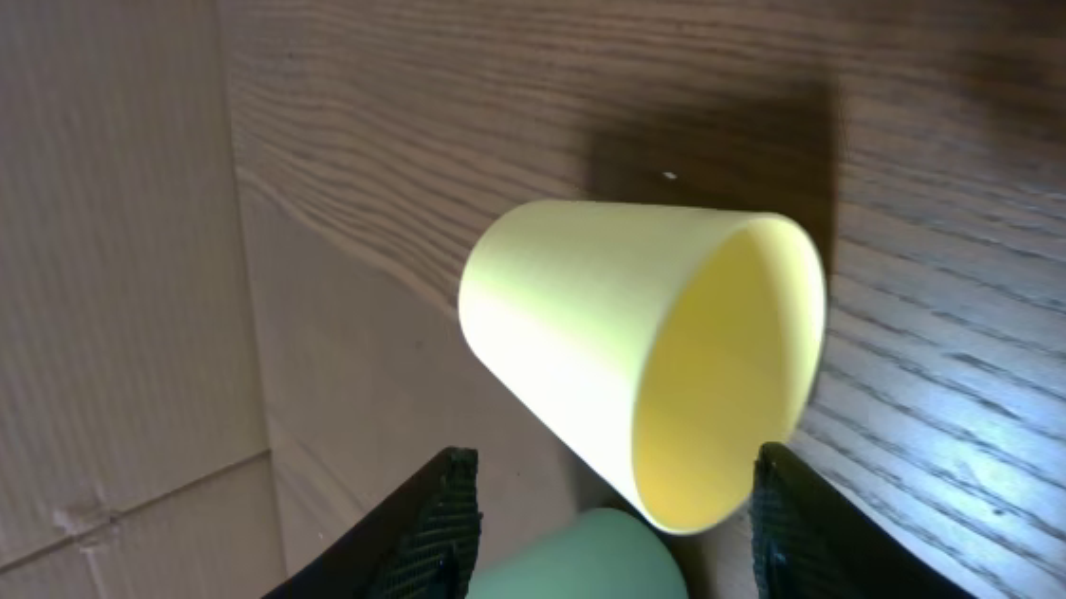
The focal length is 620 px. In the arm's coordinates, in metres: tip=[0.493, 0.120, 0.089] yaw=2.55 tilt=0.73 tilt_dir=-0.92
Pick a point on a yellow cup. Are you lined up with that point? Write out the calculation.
Yellow cup: pixel (643, 308)
Going straight down, the gripper lands at: (824, 322)
Gap right in the picture ≈ -0.014 m
Gap up in the picture ≈ 0.017 m
Picture right, in the arm's axes = (cos(yaw), sin(yaw)) = (cos(2.55), sin(2.55)) = (-0.830, 0.558)
Picture up, in the arm's axes = (-sin(yaw), cos(yaw)) = (-0.558, -0.830)
Move = gap right * picture right + gap up * picture up = -0.014 * (-0.830, 0.558) + 0.017 * (-0.558, -0.830) = (0.002, -0.022) m
New position = tip + move = (0.493, 0.120) + (0.002, -0.022) = (0.495, 0.098) m
Distance to move = sqrt(0.002^2 + (-0.022)^2) = 0.022 m
Lined up (within 0.02 m)? 0.022 >= 0.02, so no
